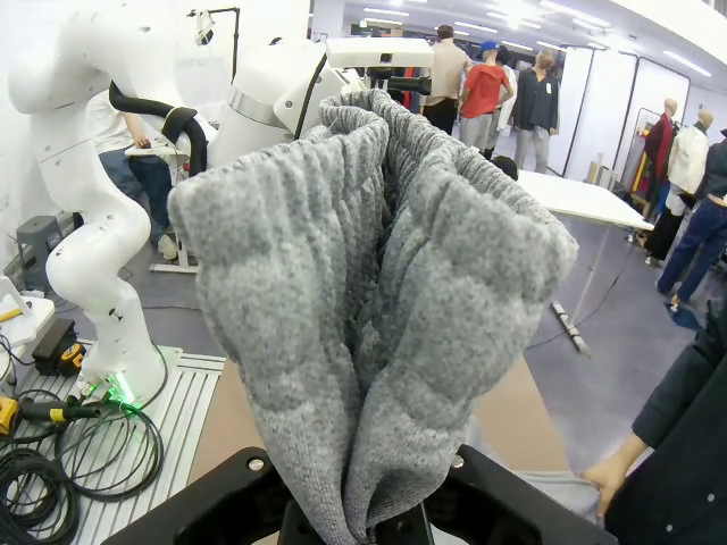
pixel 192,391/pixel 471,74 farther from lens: pixel 471,74
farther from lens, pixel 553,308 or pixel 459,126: pixel 459,126
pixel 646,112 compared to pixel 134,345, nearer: pixel 134,345
